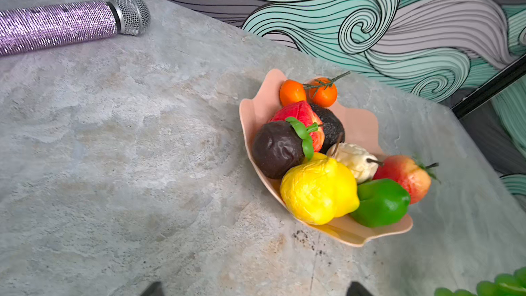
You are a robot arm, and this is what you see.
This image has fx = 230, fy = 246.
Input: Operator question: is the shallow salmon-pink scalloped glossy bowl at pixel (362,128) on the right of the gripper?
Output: yes
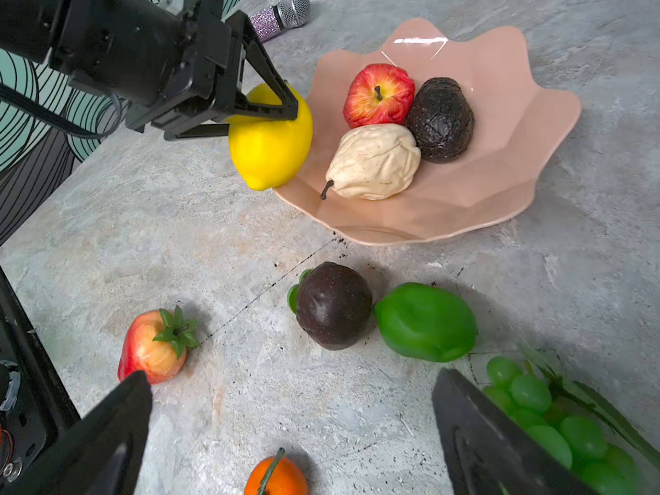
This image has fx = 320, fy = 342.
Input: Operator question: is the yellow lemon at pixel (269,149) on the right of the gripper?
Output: no
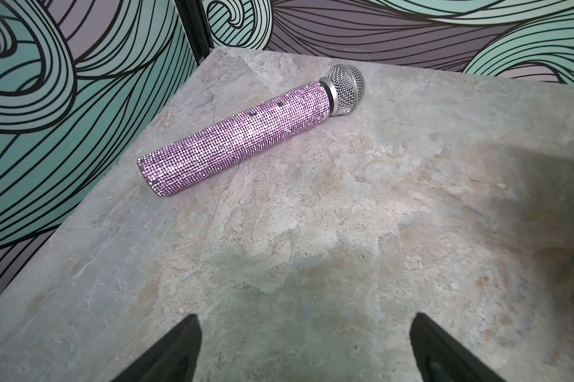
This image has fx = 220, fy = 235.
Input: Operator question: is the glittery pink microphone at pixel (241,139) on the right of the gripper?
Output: no
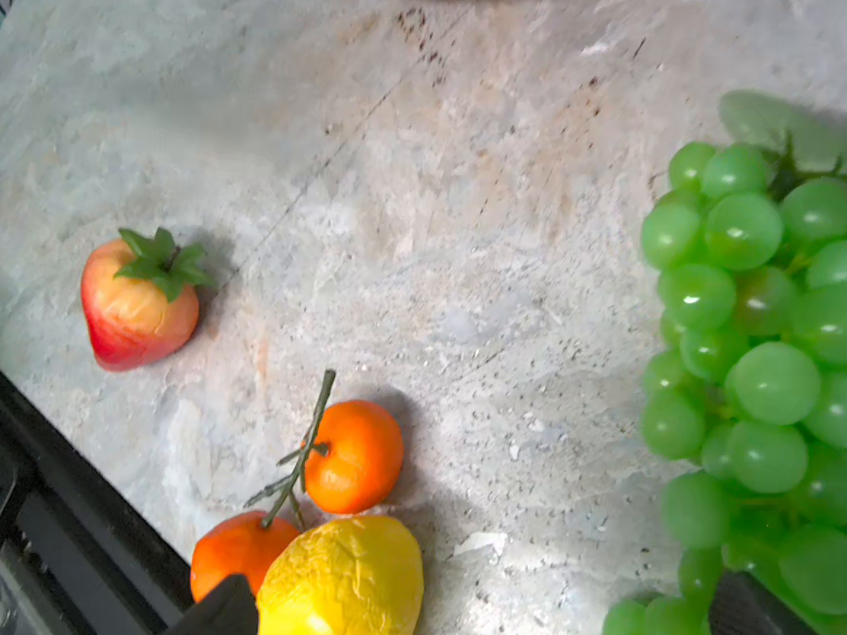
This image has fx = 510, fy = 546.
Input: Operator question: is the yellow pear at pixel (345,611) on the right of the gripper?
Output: no
